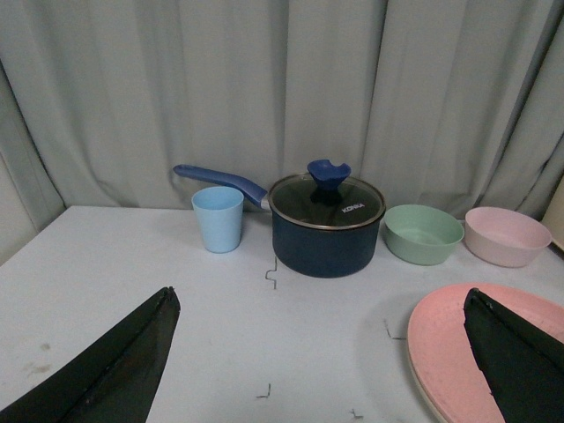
Operator: Depth estimate for the light blue cup, please. Report lengths in centimeters. Roughly is fine.
Robot: Around 52 cm
Operator: Need the light blue cup's length. Report lengths in centimeters. Roughly is fine.
Robot: Around 10 cm
Operator: What width must the gripper clear to close on the light blue cup? Report lengths in centimeters. Roughly is fine.
Robot: Around 6 cm
Operator: Can you estimate how far the light blue cup at [224, 225] is from the pink plate at [443, 325]? Report lengths in centimeters. Roughly is fine.
Robot: Around 32 cm
